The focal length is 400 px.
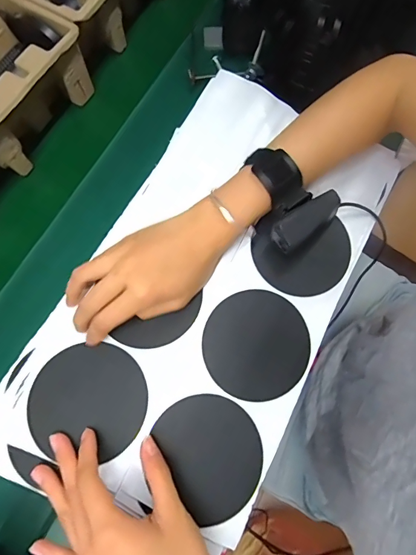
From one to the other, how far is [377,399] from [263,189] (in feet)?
0.643

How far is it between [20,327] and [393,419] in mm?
439

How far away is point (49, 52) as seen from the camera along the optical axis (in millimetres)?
451

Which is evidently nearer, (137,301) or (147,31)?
(137,301)

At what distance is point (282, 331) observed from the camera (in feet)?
1.197

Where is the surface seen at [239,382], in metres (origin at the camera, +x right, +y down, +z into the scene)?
(0.030, 0.089, 0.355)

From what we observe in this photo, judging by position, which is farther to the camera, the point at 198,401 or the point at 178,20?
the point at 178,20

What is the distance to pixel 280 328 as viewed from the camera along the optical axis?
365mm

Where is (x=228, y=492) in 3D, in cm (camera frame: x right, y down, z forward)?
(1.9, 17.0, 33.9)

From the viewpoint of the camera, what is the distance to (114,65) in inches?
22.27

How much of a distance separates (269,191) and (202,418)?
0.202m

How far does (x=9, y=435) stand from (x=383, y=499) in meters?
0.288

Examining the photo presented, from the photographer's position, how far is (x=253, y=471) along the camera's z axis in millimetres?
342

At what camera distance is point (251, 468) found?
342 millimetres

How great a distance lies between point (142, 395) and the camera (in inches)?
14.07

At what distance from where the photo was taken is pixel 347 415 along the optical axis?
0.378 m

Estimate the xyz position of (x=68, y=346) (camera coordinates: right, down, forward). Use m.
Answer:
(-0.117, 0.055, 0.361)

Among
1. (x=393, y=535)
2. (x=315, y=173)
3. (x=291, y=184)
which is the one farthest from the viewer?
(x=315, y=173)

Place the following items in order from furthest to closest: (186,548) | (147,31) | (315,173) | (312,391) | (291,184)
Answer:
(147,31), (312,391), (315,173), (291,184), (186,548)

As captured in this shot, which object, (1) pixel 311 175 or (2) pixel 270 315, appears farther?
(1) pixel 311 175

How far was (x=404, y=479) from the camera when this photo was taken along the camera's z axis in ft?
0.865

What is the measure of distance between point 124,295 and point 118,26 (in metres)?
0.421

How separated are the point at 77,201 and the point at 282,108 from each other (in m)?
0.313
